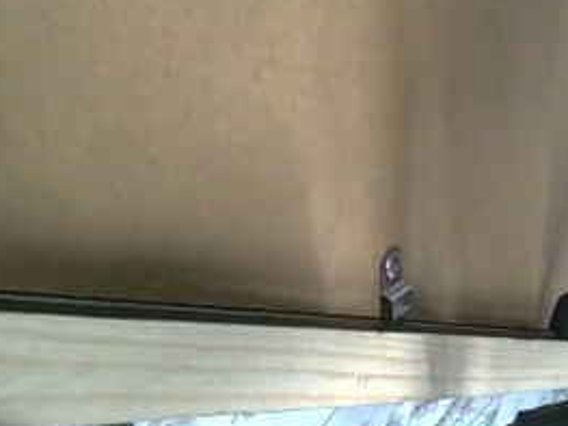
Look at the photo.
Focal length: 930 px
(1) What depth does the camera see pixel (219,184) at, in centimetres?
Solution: 15.6 centimetres
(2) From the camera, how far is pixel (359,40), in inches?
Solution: 7.1 inches
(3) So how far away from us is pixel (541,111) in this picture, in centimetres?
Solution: 25.5 centimetres
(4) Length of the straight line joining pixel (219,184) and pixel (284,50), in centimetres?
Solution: 2.7 centimetres
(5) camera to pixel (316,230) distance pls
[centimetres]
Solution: 17.9 centimetres
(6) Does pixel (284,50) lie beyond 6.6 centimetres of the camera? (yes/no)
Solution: yes
